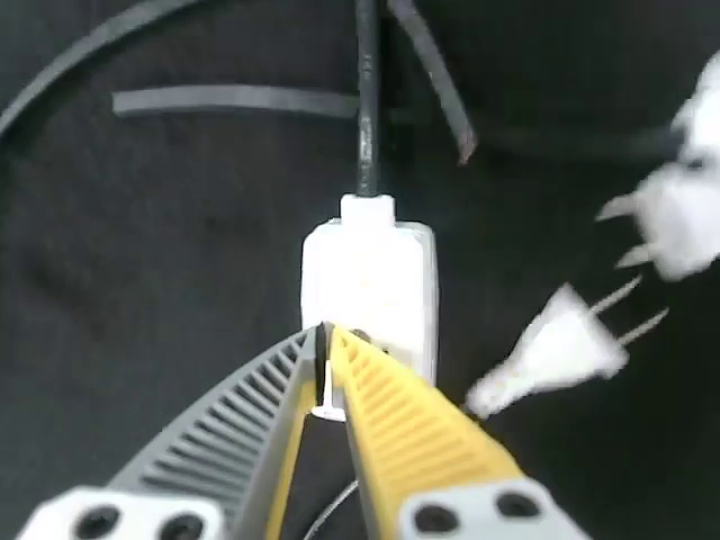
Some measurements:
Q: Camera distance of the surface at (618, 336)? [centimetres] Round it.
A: 14 cm
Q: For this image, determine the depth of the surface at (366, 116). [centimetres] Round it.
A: 11 cm
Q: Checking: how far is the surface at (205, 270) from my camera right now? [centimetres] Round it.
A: 14 cm
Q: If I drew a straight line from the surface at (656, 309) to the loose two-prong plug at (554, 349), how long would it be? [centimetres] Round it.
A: 3 cm
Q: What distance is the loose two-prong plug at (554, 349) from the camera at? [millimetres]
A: 143 mm
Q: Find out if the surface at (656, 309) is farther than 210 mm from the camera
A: no
